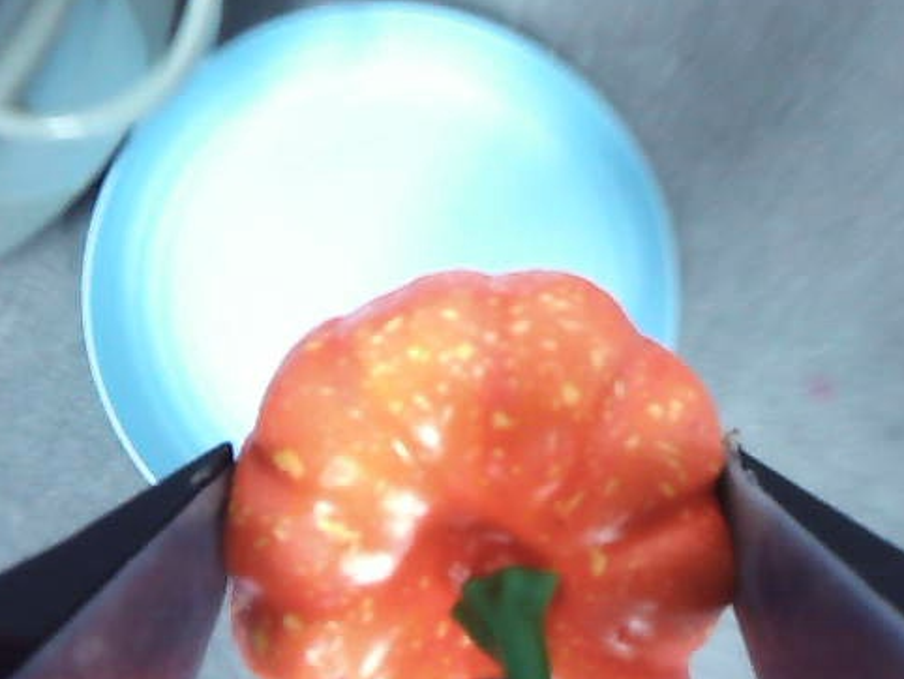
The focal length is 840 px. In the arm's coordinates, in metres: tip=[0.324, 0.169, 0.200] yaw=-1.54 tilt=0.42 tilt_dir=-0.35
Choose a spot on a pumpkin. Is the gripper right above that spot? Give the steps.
Pumpkin: at (481, 503)
Spot straight below the gripper: (477, 466)
Error right in the picture ≈ -0.004 m
Error up in the picture ≈ 0.000 m
Picture right, in the arm's axes = (cos(yaw), sin(yaw)) = (cos(-1.54), sin(-1.54)) = (0.031, -1.000)
Picture up, in the arm's axes = (-sin(yaw), cos(yaw)) = (1.000, 0.031)
Move = error right · picture right + error up · picture up = -0.004 · (0.031, -1.000) + 0.000 · (1.000, 0.031) = (0.000, 0.004) m
Goal = tip + move = (0.324, 0.169) + (0.000, 0.004) = (0.324, 0.173) m
Length of the move = √(0.000² + 0.004²) = 0.004 m
Lined up (within 0.02 m)? 0.004 < 0.02, so yes
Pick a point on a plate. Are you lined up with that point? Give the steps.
Plate: at (387, 212)
Spot straight below the gripper: (477, 466)
Error right in the picture ≈ -0.003 m
Error up in the picture ≈ 0.061 m
Picture right, in the arm's axes = (cos(yaw), sin(yaw)) = (cos(-1.54), sin(-1.54)) = (0.031, -1.000)
Picture up, in the arm's axes = (-sin(yaw), cos(yaw)) = (1.000, 0.031)
Move = error right · picture right + error up · picture up = -0.003 · (0.031, -1.000) + 0.061 · (1.000, 0.031) = (0.061, 0.005) m
Goal = tip + move = (0.324, 0.169) + (0.061, 0.005) = (0.385, 0.174) m
Length of the move = √(0.061² + 0.005²) = 0.061 m
Lined up (within 0.02 m)? 0.061 ≥ 0.02, so no
